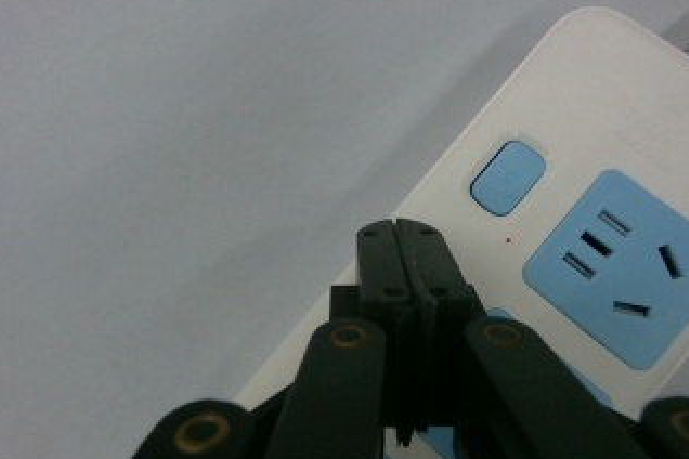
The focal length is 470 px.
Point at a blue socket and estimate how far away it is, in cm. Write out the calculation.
Location: (627, 265)
Edge pixels: (580, 325), (675, 210)
Size in pixels = √((675 - 580)² + (325 - 210)²) = 149 px
True size ≈ 3.4 cm
Depth = focal length × true size / size in pixels = 470 × 3.4 / 149 = 10.7 cm
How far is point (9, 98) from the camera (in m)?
0.167
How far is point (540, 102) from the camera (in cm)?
11.5
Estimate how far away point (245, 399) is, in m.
0.101
